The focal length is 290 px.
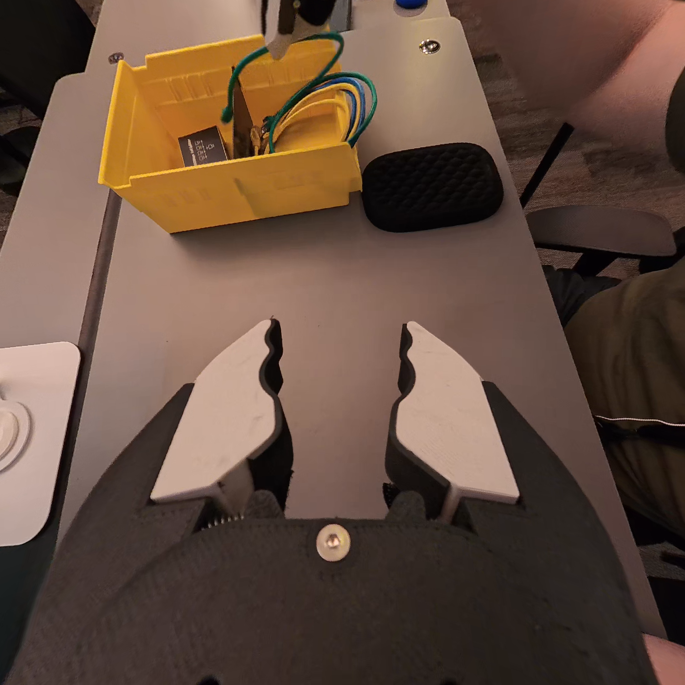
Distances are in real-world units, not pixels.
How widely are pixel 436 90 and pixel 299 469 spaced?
0.60 m

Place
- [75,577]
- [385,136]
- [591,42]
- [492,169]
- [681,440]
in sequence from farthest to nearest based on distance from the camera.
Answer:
[385,136], [492,169], [681,440], [591,42], [75,577]

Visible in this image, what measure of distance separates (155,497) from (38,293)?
1.726 ft

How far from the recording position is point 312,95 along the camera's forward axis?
41.7 centimetres

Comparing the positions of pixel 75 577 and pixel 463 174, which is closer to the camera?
pixel 75 577

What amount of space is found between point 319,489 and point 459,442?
0.27 metres

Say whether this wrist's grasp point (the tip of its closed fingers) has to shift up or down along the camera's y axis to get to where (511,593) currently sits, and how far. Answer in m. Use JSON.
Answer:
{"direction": "down", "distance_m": 0.048}

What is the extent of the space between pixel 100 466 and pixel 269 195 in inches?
14.81

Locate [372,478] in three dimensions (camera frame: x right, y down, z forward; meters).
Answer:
(0.032, 0.143, 0.301)

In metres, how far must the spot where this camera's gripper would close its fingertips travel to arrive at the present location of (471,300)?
0.26

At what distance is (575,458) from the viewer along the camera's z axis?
0.29 metres

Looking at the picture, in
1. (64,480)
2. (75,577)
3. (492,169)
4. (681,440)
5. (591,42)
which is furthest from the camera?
(492,169)

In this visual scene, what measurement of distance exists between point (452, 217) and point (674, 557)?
666 millimetres

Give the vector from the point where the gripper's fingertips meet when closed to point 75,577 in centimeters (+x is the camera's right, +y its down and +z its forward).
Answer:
(-4.5, 4.9, -9.5)

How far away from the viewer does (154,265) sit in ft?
1.32

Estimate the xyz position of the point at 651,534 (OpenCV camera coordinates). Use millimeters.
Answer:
(432, 268, 402)

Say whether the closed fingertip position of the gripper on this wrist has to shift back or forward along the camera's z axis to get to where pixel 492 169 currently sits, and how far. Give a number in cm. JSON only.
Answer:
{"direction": "forward", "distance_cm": 24.1}

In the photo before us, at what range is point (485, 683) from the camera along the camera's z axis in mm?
37

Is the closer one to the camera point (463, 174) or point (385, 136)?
point (463, 174)

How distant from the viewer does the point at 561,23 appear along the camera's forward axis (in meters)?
0.25

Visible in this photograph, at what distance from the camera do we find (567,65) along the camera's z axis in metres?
0.27

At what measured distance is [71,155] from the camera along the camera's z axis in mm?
481

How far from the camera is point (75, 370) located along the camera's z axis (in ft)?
1.17

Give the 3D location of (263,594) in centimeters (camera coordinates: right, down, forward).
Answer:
(-1.2, 3.9, 4.4)

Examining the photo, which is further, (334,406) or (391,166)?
(391,166)

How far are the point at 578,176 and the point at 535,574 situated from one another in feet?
5.58

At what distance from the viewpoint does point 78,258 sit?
1.363ft
